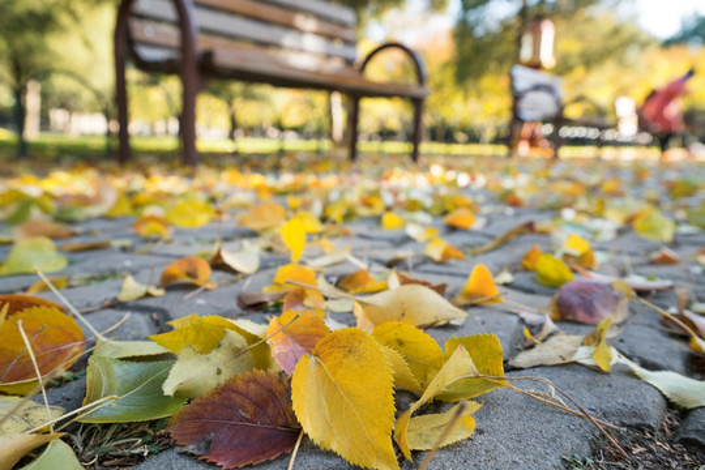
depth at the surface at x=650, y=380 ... 0.355 m.
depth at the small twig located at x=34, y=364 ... 0.315 m.
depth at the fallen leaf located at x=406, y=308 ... 0.374 m.
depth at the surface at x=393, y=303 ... 0.377 m.
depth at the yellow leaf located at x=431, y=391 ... 0.311 m.
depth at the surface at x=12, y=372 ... 0.329 m.
